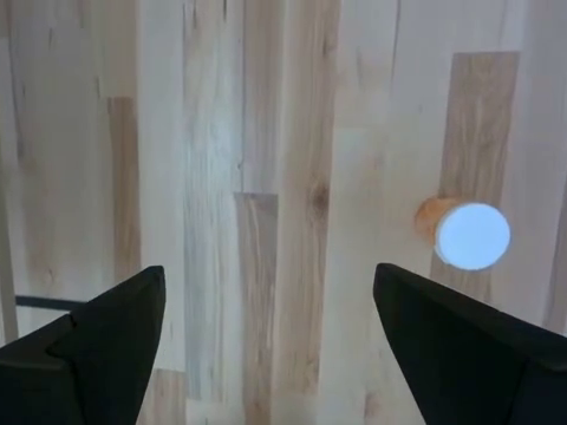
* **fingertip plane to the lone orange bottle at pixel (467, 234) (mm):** 129
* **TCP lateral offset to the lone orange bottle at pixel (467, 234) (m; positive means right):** 0.139
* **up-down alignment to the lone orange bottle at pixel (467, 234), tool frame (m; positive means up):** -0.039
